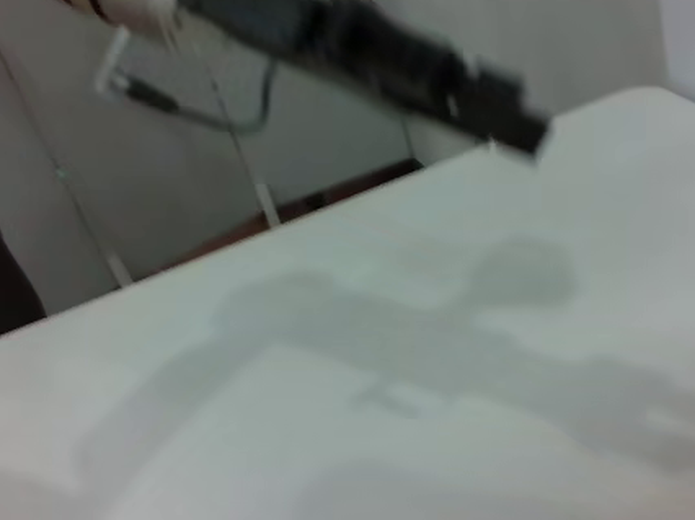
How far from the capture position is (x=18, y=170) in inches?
78.15

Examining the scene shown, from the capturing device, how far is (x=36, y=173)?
199.9cm

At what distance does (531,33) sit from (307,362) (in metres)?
0.937

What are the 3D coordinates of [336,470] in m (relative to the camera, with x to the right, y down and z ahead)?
(-0.006, 0.116, 0.541)

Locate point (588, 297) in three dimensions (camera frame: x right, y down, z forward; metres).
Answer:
(0.151, 0.024, 0.619)

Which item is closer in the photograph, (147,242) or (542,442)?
(542,442)

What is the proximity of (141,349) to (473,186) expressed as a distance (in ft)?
0.938

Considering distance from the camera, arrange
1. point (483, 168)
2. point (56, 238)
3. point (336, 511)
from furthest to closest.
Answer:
point (56, 238), point (483, 168), point (336, 511)

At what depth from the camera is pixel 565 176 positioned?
0.756 metres

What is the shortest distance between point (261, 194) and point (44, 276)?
49.4 cm

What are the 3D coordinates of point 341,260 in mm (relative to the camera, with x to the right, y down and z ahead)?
(-4, 0, 734)

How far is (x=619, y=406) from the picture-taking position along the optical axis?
1.743 ft

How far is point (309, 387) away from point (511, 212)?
22.0cm

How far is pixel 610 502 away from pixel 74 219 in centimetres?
174.8

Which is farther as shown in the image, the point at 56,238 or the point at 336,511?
the point at 56,238

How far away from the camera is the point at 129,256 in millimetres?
2151

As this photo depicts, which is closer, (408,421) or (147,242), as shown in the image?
(408,421)

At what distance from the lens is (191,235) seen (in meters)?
2.172

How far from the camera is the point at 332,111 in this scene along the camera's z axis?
2156mm

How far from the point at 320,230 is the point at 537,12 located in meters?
0.748

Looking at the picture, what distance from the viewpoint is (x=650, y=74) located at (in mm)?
876

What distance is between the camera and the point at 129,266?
2.161m

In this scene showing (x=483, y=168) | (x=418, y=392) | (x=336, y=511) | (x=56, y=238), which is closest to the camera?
(x=336, y=511)
